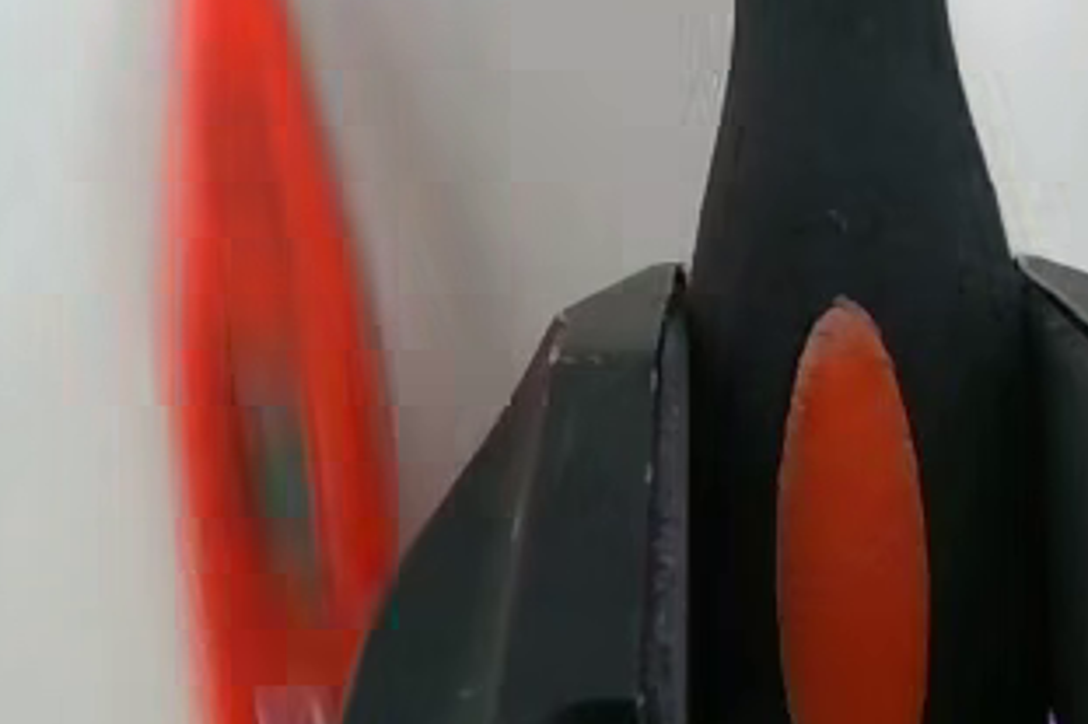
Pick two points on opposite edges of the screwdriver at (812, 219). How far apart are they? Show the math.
Physical size ≈ 1.8 cm
Opposite edges: (700, 221), (997, 217)
Size in the image = √((997 − 700)² + (221 − 217)²) = 297 px
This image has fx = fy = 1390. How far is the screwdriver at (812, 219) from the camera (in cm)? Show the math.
Distance from the camera = focal length × physical size ÷ size in the image = 1390 × 1.8 ÷ 297 = 8.4 cm
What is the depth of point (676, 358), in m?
0.08
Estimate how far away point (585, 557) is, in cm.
6.4
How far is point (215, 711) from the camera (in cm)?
10.9
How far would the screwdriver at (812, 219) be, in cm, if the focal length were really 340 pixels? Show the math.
Distance from the camera = focal length × physical size ÷ size in the image = 340 × 1.8 ÷ 297 = 2.1 cm
